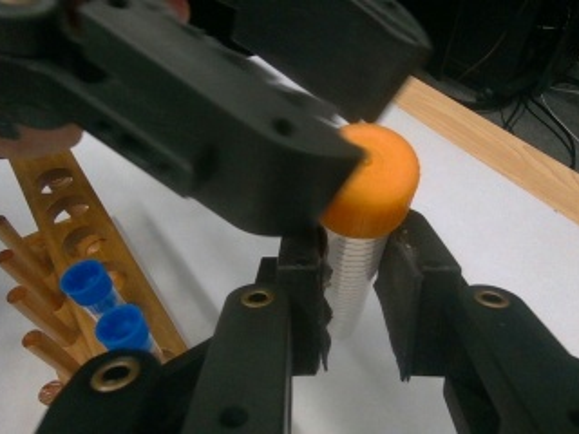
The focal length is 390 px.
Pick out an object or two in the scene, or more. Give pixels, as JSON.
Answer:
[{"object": "clear tube", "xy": [350, 272]}, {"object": "orange cap", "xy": [373, 190]}]

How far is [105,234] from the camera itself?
22.0cm

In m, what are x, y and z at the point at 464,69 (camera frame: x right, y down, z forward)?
(0.655, -0.554, 1.432)

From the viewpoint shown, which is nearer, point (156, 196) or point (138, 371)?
point (138, 371)

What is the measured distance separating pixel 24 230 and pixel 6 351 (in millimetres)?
109

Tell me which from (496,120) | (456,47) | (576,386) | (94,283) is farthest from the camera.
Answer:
(496,120)

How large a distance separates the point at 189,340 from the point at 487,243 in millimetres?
246

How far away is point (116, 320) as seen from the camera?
14.7 cm

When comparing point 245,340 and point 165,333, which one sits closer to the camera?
point 245,340

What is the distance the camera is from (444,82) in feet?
4.93

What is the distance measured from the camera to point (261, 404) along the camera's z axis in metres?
0.06

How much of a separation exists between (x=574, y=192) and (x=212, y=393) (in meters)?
0.45

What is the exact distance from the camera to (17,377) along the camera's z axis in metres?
0.26

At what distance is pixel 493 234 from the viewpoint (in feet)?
1.06

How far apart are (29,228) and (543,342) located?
374 millimetres

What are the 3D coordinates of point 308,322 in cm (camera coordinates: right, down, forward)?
(0.5, 2.6, 9.5)

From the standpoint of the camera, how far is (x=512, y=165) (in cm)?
41.3

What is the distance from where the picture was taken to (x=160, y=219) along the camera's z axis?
34.3 cm
